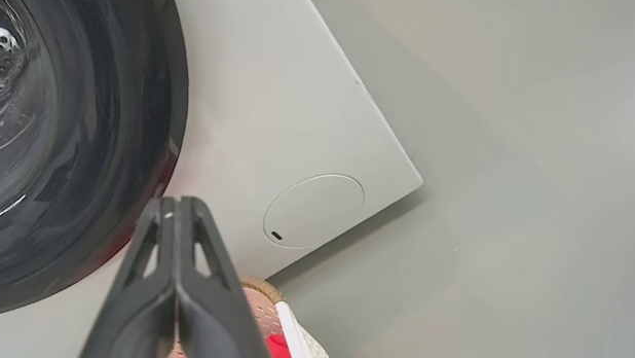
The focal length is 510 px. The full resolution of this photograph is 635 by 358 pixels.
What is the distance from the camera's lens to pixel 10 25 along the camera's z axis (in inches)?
14.05

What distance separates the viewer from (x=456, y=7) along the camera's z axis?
797mm

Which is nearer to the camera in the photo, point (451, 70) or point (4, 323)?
point (4, 323)

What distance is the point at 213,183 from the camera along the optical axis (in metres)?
0.479

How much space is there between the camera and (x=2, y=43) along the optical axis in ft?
1.211

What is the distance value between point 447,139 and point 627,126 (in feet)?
0.560

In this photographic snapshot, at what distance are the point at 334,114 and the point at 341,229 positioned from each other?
0.512 feet

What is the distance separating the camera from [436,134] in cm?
67.0

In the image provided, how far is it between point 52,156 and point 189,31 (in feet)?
0.530

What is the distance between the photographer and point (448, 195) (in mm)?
609

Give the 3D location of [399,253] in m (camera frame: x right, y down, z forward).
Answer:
(0.088, 0.083, 0.595)

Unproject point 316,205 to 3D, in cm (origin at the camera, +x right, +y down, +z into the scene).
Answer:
(-0.2, 2.8, 55.0)

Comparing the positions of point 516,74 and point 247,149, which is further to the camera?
point 516,74

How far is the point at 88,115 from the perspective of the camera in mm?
388

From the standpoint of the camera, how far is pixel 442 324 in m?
0.525

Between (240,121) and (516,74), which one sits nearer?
(240,121)

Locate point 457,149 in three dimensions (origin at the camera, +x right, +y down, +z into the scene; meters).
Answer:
(0.157, -0.033, 0.642)

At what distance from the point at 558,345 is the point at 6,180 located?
49.9 cm

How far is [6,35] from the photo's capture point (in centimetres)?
36.5

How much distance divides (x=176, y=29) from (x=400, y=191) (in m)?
0.318

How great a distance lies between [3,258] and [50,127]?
0.462 feet
